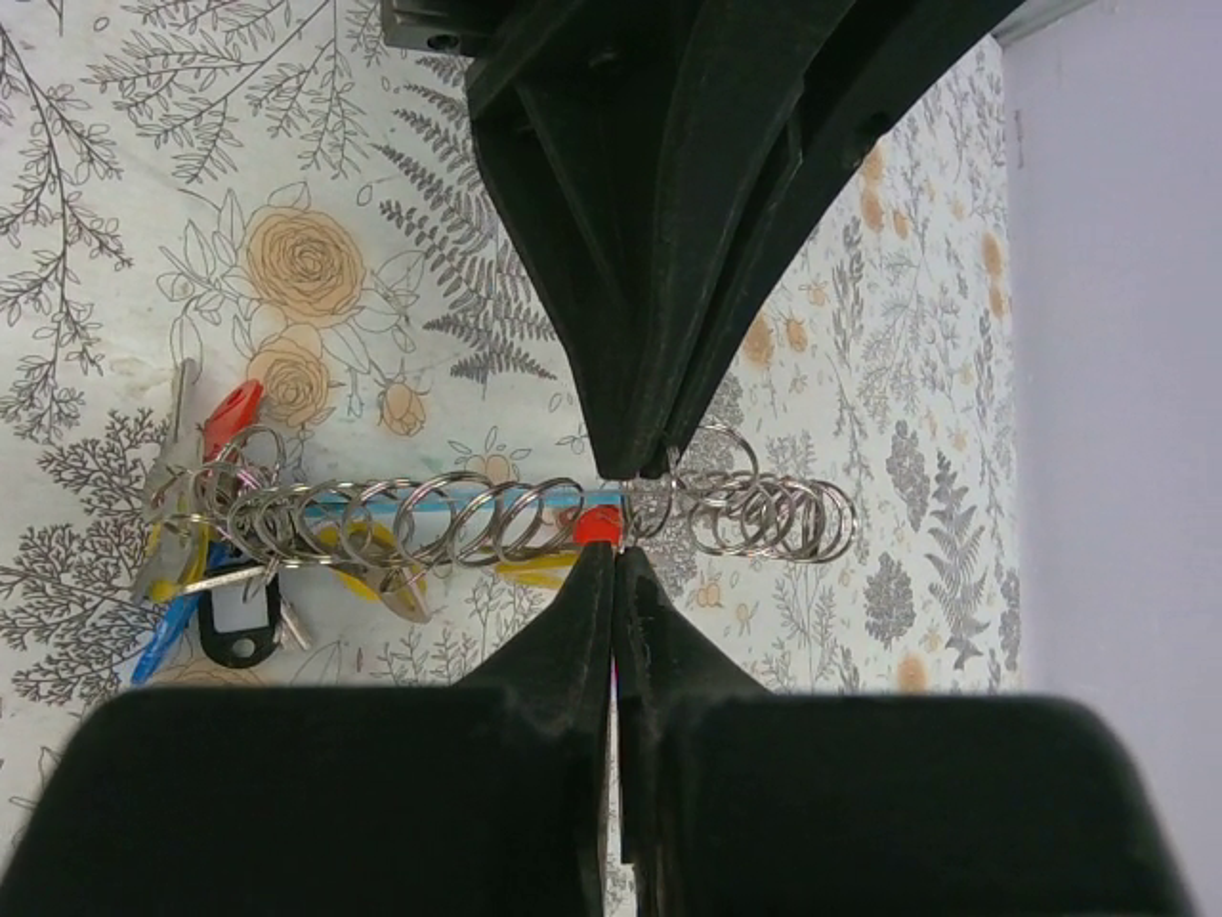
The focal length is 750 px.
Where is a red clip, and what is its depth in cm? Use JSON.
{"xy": [235, 411], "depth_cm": 22.3}
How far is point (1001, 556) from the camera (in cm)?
58.9
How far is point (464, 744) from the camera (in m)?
0.033
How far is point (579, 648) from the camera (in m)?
0.090
